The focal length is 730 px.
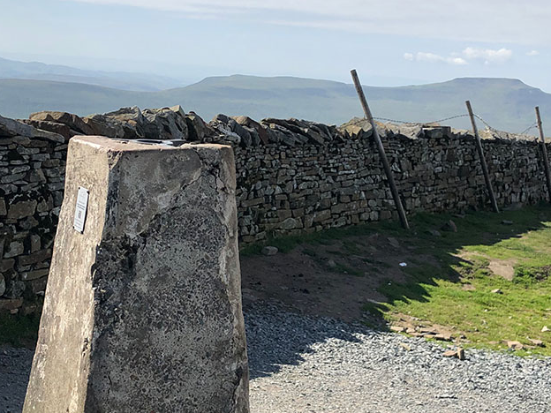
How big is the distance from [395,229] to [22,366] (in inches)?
453

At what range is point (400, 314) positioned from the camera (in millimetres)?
13015

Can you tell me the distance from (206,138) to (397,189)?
24.5 ft

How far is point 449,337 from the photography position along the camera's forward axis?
11.9 m

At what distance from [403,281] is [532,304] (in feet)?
8.26

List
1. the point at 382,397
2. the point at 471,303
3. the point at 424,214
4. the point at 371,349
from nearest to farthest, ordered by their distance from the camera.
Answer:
the point at 382,397
the point at 371,349
the point at 471,303
the point at 424,214

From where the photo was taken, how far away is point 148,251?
4.52m

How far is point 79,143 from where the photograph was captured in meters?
4.99

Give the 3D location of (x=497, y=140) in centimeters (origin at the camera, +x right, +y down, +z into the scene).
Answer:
(746, -220, 2472)

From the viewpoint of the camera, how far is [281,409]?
8.76 metres

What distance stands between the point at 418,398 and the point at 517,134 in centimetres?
1895

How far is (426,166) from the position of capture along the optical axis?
2112 centimetres

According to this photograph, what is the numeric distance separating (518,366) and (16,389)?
709 cm

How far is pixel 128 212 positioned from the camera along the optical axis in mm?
4454

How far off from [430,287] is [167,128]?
617cm

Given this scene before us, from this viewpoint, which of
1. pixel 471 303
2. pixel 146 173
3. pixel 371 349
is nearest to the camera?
pixel 146 173

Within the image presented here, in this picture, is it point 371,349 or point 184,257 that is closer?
point 184,257

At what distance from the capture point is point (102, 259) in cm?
445

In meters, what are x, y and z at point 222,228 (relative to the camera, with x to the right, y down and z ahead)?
(-0.35, 0.14, 4.75)

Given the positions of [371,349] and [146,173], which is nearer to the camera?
[146,173]

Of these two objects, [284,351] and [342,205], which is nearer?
[284,351]

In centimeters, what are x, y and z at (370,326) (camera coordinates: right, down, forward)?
(161, 204, 1231)

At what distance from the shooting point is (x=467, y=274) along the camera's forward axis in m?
15.8
